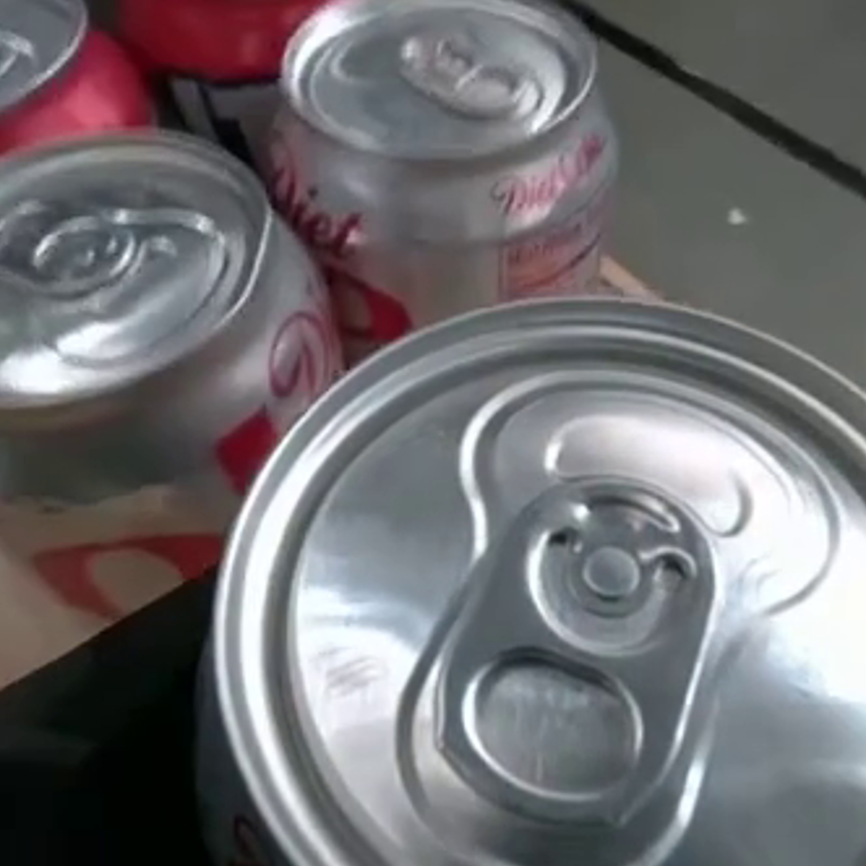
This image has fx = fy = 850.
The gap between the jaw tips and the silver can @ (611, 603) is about 46 millimetres.
